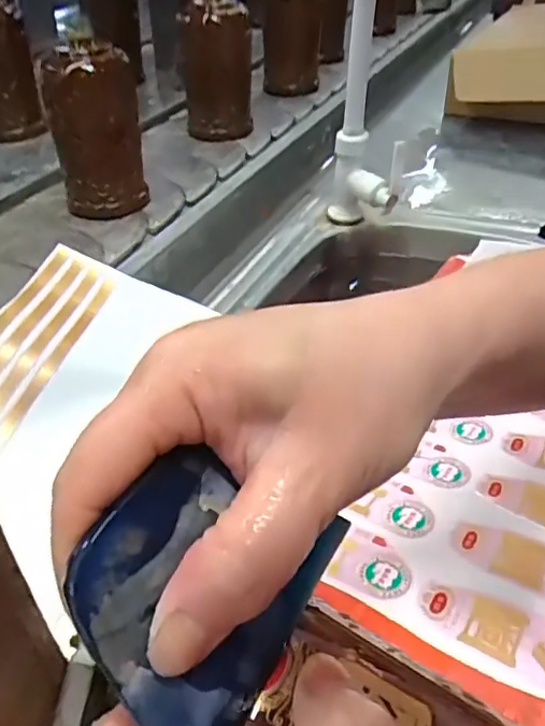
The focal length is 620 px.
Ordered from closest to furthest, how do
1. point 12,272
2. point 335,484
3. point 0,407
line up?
point 335,484 < point 0,407 < point 12,272

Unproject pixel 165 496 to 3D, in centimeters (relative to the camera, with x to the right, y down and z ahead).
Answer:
(-2.8, 3.5, 15.9)

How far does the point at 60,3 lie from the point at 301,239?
36.75 inches

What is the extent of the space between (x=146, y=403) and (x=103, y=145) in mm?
535

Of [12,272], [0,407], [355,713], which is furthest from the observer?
[12,272]

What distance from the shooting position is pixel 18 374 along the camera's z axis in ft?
1.487

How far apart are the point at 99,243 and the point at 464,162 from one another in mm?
511

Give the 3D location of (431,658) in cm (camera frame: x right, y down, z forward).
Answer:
(7.6, 14.2, 29.6)

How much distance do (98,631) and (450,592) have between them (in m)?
0.235

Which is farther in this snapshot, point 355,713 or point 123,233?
point 123,233

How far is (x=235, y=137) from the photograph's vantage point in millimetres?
832

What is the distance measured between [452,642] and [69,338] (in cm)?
33.0

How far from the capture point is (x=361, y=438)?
0.159 metres

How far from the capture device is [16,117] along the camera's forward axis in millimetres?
820

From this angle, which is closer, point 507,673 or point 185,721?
point 185,721

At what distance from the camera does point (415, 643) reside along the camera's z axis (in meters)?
0.302

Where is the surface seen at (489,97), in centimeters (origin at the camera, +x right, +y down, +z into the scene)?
(31.5, -38.5, 93.2)

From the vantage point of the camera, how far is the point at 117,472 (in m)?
0.153

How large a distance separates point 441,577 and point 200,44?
67.7cm

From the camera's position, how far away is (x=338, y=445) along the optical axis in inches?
6.16

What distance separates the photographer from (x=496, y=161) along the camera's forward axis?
841mm

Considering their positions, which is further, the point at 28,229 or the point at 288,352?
the point at 28,229

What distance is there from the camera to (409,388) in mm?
168
